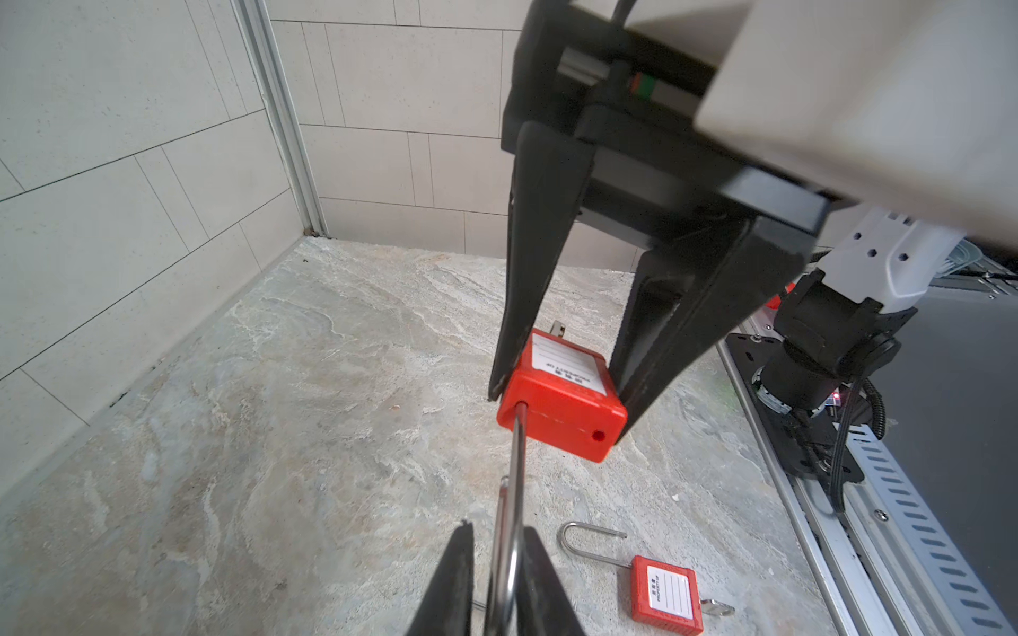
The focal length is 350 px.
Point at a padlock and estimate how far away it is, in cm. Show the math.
Location: (560, 378)
Endpoints: (512, 374), (625, 421)
Size in the image = √((625 - 512)² + (421 - 374)²) = 122 px
True size ≈ 3.8 cm
Depth = focal length × true size / size in the image = 350 × 3.8 / 122 = 10.9 cm
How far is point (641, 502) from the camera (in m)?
0.341
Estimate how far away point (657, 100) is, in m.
0.090
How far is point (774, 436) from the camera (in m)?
0.384
